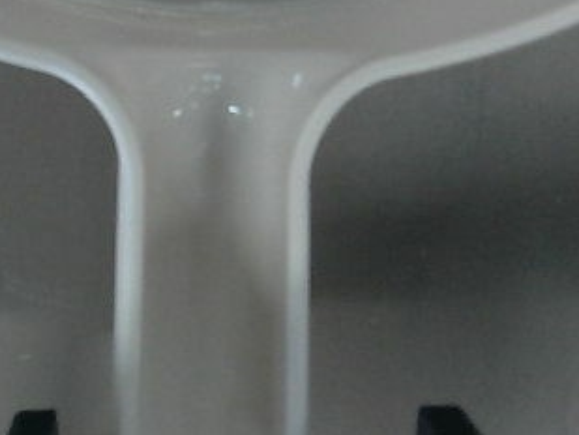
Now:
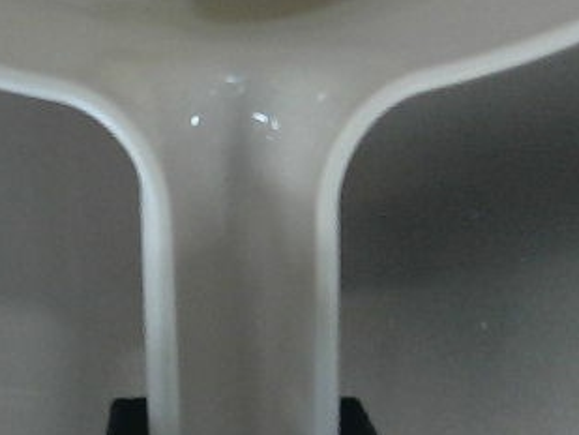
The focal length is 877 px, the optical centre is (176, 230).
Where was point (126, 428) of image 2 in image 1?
on the gripper
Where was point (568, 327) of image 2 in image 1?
out of view
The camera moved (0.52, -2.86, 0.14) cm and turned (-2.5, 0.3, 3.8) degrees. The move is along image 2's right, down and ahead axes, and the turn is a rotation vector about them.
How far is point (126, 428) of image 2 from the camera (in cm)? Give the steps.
Match in image 1: it moves with the camera, so can't triangulate
Depth: about 14.2 cm
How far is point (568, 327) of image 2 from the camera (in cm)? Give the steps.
Match in image 1: out of view, so can't triangulate
Depth: about 21.4 cm
